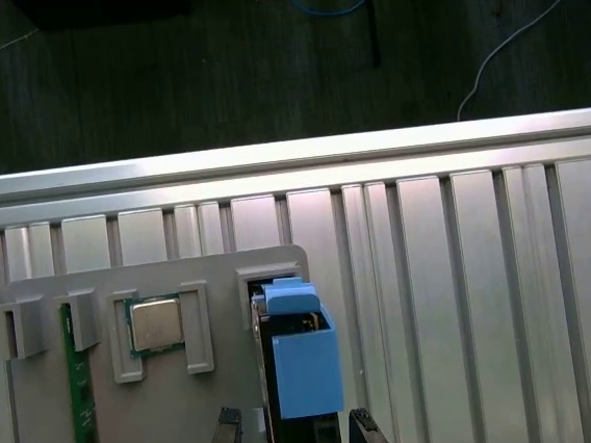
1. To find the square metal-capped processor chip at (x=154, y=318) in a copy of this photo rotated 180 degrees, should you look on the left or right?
right
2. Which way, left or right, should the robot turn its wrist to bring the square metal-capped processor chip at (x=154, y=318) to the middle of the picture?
left
